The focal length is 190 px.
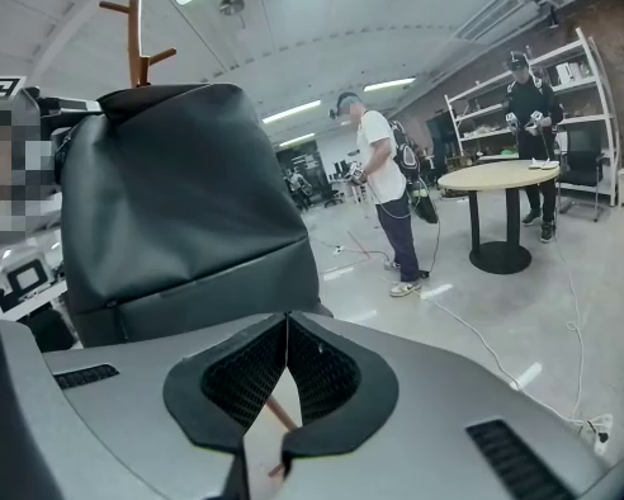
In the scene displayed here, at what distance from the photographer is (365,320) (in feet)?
4.46

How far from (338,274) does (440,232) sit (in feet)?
4.48

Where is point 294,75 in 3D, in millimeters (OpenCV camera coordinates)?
(-198, -2780, 2300)

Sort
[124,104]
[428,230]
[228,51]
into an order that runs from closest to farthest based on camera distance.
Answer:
1. [124,104]
2. [228,51]
3. [428,230]

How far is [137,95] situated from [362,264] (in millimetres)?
2120

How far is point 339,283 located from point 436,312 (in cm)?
90.9

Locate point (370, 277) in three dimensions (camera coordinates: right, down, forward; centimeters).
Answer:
(56.1, 26.4, 182.0)

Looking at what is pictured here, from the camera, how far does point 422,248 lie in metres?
1.98

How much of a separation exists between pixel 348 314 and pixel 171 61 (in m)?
3.02

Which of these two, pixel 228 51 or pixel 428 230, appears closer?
pixel 228 51

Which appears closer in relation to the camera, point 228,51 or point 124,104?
point 124,104

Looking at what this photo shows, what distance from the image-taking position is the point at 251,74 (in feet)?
6.27

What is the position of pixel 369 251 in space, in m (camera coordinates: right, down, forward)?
(0.696, 0.030, 2.298)

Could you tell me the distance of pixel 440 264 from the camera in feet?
5.30

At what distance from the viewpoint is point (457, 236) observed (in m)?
1.91

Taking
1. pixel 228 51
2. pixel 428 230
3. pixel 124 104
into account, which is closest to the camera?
pixel 124 104

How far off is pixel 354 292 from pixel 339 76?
3.68 meters

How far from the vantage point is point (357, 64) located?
92.57 inches

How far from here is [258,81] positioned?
2.16 meters

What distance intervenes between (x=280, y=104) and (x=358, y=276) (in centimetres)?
365.5

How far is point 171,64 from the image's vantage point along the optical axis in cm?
111.7

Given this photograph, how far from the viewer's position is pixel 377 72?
9.178 feet
